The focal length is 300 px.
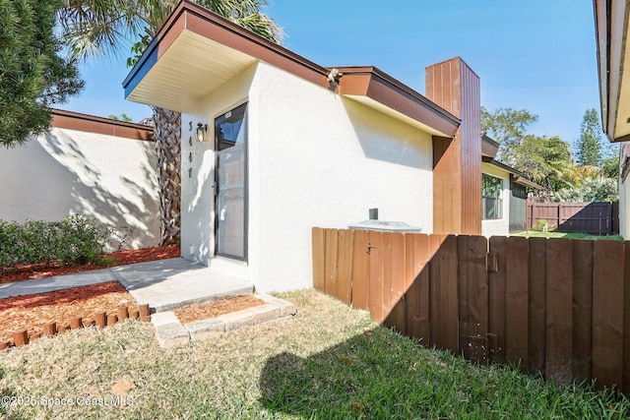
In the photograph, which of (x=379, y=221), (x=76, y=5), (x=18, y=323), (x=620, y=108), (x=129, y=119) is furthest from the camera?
(x=129, y=119)

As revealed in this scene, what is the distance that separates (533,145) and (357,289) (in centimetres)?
2674

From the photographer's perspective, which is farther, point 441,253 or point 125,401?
point 441,253

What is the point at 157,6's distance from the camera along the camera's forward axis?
20.2 ft

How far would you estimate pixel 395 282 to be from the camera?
123 inches

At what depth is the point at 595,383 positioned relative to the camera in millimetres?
1981

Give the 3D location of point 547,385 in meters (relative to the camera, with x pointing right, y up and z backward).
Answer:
(1.62, -1.22, -2.06)

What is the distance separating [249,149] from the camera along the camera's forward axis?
13.3ft

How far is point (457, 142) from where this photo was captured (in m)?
7.34

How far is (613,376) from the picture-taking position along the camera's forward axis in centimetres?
192

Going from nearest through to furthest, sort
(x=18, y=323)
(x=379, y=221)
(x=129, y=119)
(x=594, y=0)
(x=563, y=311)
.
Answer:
(x=594, y=0) → (x=563, y=311) → (x=18, y=323) → (x=379, y=221) → (x=129, y=119)

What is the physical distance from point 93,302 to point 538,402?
406 cm

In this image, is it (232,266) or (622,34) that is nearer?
(622,34)

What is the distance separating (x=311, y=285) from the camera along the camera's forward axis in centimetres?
437

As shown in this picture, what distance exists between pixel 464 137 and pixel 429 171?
48.2 inches

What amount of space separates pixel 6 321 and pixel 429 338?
396cm

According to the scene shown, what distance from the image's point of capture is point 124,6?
6.33 meters

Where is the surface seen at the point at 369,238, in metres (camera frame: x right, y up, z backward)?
(0.63, -0.33, -3.45)

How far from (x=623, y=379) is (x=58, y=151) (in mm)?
9305

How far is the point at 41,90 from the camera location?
129 inches

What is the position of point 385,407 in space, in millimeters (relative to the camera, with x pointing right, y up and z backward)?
(436, -1225, -1842)

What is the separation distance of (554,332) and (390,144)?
4516 millimetres

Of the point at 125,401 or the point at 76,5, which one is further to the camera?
the point at 76,5
